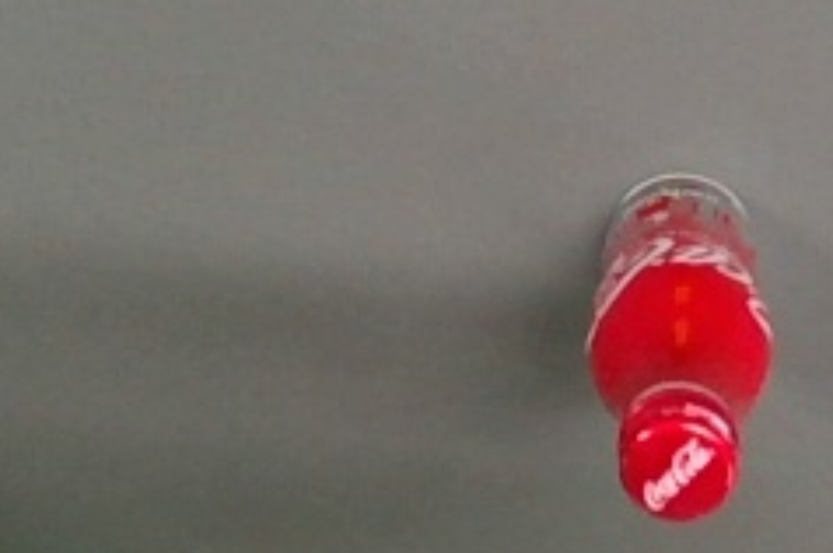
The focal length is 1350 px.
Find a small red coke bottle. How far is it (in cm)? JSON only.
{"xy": [680, 323], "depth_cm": 34.8}
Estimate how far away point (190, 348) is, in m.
0.498
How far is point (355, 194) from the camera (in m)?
0.477
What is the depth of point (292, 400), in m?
0.503
